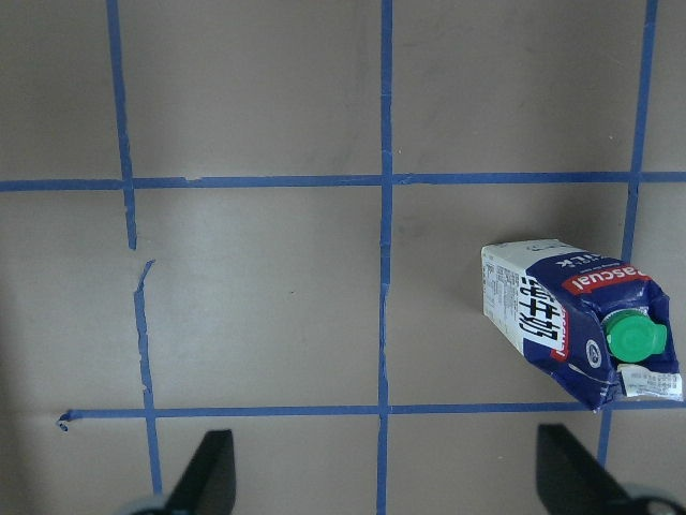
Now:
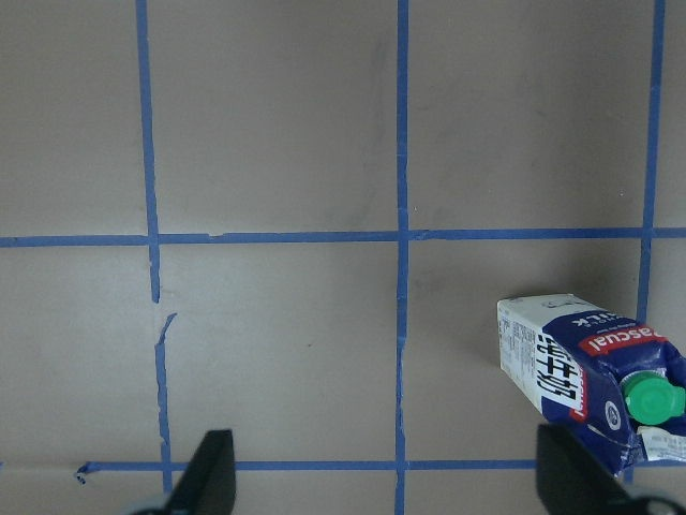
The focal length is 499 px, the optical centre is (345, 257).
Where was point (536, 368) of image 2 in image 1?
[519, 311]
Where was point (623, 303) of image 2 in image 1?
[608, 247]
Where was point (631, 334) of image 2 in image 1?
[615, 273]
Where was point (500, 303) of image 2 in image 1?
[484, 248]
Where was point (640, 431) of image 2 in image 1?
[620, 369]
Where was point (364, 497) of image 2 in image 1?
[348, 441]
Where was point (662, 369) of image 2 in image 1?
[645, 307]
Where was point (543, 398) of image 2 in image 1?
[525, 340]
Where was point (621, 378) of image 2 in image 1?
[603, 316]
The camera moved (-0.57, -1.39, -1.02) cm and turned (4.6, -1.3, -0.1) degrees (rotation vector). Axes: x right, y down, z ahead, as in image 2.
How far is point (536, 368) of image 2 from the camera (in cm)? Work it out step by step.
In image 1: (519, 311)
Lens distortion: small
Corrected for the turn = (519, 311) rotated by (-4.6, 1.3, 0.1) degrees = (534, 353)
Parallax in y = 353 − 368 = -15 px
Pixels from centre = 353 − 257 = 96 px
Depth = (focal length × move down − pixels from centre × move ahead) / parallax = (499 × (-1.39) − 96 × (-1.02)) / (-15) = (-693.61 − (-97.92)) / (-15) = -595.69 / (-15) = 39.7 cm
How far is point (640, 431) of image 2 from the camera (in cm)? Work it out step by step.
In image 1: (620, 369)
Lens distortion: small
Corrected for the turn = (620, 369) rotated by (-4.6, 1.3, 0.1) degrees = (641, 414)
Parallax in y = 414 − 431 = -17 px
Pixels from centre = 414 − 257 = 157 px
Depth = (focal length × move down − pixels from centre × move ahead) / parallax = (499 × (-1.39) − 157 × (-1.02)) / (-17) = (-693.61 − (-160.14)) / (-17) = -533.47 / (-17) = 31.4 cm
